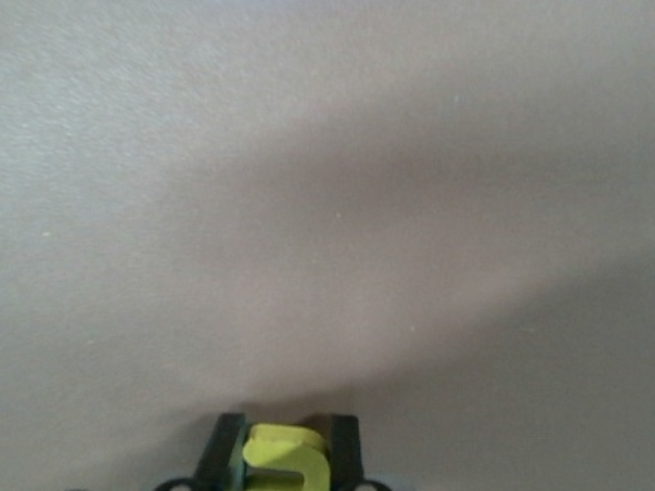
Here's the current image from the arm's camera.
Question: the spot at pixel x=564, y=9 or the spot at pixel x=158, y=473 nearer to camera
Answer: The spot at pixel x=564, y=9.

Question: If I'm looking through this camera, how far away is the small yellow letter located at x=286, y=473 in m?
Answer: About 0.152 metres.

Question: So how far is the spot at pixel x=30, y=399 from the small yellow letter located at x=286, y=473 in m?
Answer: About 0.077 metres.

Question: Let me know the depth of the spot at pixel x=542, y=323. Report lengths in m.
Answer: About 0.158 metres.

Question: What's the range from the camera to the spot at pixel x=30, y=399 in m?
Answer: About 0.165 metres.

